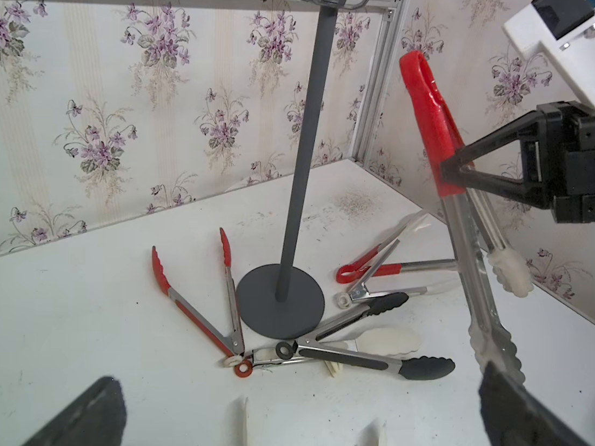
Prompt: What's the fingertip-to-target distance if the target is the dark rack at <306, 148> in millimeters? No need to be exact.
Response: 349 millimeters

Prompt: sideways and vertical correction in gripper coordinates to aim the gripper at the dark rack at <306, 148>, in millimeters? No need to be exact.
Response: 3 millimeters right / 70 millimeters down

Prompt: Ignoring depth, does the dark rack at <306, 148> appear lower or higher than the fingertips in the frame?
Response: higher

